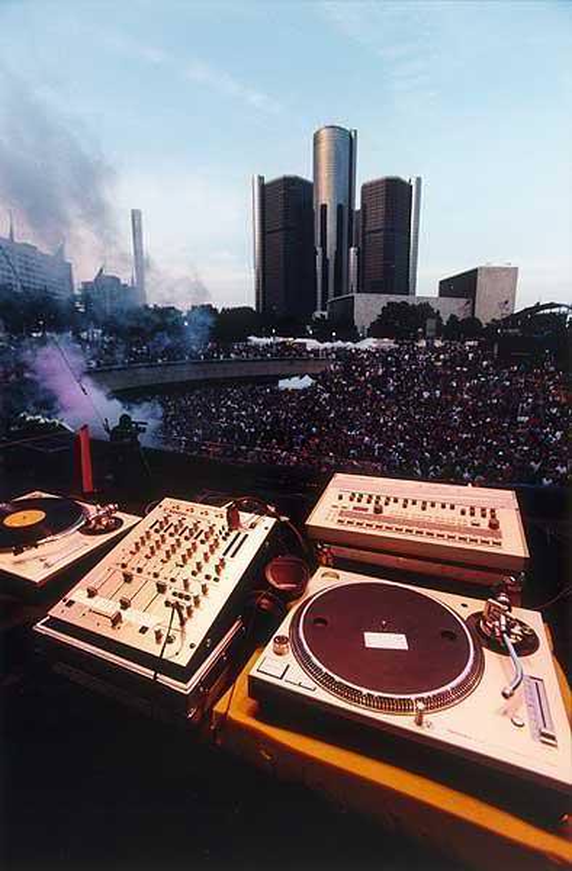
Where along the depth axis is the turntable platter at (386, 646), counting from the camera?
84.7 cm.
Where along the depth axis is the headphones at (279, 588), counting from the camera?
92.6 cm.
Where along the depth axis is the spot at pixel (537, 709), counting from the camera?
78.3 cm.
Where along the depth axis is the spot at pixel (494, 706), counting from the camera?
78.8 cm.
